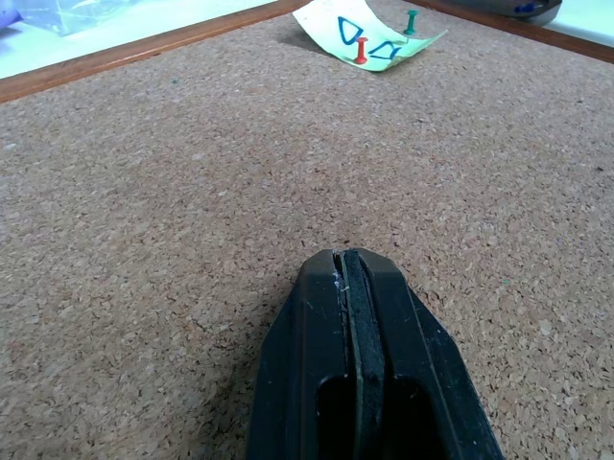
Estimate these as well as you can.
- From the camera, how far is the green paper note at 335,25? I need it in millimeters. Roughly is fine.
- 221 mm
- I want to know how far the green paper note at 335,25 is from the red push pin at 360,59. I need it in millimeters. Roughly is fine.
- 35 mm
